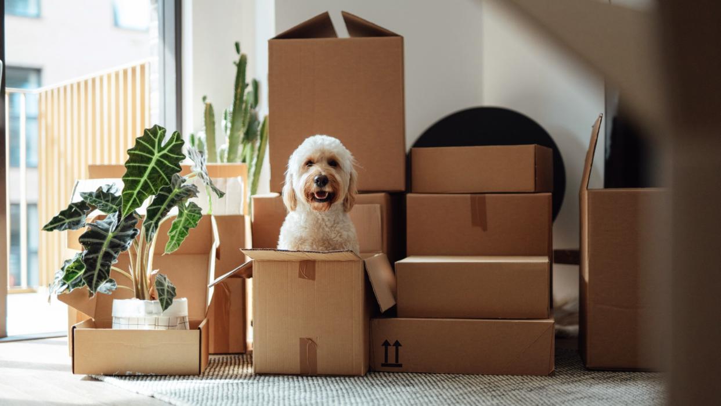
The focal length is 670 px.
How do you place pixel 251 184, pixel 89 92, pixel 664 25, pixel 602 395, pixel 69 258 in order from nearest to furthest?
pixel 664 25, pixel 602 395, pixel 69 258, pixel 251 184, pixel 89 92

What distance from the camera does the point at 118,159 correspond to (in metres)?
3.99

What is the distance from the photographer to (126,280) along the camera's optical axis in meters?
2.34

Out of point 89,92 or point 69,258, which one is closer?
point 69,258

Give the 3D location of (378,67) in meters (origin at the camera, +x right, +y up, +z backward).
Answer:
(0.06, 0.47, -2.33)

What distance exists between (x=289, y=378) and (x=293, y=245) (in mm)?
396

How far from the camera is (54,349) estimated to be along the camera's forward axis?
2.45m

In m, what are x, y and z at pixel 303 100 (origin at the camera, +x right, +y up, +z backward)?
(-0.20, 0.36, -2.37)

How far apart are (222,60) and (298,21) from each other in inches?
18.1

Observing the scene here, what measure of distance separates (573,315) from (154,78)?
2.27 metres

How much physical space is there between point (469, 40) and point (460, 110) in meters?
0.36

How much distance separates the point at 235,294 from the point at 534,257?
3.32ft

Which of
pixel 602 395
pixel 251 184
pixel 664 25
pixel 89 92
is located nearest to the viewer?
pixel 664 25

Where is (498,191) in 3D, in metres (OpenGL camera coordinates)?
(0.48, 0.04, -2.35)

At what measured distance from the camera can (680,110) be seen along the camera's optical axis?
214 mm

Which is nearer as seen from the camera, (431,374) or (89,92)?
(431,374)

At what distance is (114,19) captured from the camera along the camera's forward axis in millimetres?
4359

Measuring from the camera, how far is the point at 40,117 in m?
4.31

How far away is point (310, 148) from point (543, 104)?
1.41m

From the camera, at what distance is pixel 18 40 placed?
14.2ft

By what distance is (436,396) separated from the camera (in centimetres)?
171

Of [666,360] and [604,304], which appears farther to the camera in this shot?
[604,304]

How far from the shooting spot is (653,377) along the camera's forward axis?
0.24 m
